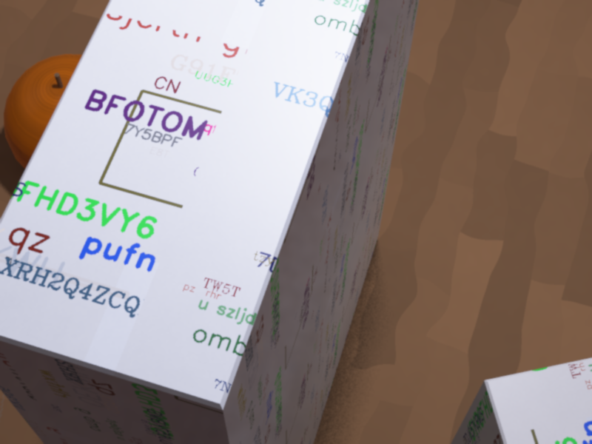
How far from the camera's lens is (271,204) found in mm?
217

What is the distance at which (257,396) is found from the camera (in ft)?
0.796

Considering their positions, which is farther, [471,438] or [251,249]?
[471,438]

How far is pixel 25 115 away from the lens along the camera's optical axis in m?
0.525

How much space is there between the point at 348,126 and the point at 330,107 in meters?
0.044

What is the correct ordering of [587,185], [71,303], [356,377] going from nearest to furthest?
[71,303] → [356,377] → [587,185]

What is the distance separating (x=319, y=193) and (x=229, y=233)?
4.3cm

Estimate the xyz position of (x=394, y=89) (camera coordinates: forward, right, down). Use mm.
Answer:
(387, 36, -49)

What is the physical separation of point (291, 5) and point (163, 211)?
6.0cm

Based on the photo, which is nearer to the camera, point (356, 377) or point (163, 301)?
point (163, 301)

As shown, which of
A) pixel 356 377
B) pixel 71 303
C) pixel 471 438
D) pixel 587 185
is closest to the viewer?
pixel 71 303

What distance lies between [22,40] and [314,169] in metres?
0.433

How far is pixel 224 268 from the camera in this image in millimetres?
210

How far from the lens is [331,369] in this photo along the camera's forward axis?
485 mm

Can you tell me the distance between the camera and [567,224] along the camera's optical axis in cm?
56.5

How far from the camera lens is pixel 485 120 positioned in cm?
59.5

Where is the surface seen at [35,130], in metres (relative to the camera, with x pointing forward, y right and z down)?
(0.523, -0.131, -0.046)

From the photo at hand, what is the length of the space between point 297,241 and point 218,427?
1.87 inches

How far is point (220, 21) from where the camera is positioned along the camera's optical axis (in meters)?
0.238

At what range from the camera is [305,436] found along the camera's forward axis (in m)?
0.443

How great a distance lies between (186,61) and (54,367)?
7.3cm

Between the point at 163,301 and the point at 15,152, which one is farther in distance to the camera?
the point at 15,152

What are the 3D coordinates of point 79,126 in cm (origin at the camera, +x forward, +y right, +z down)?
(22.5, -4.7, -2.1)
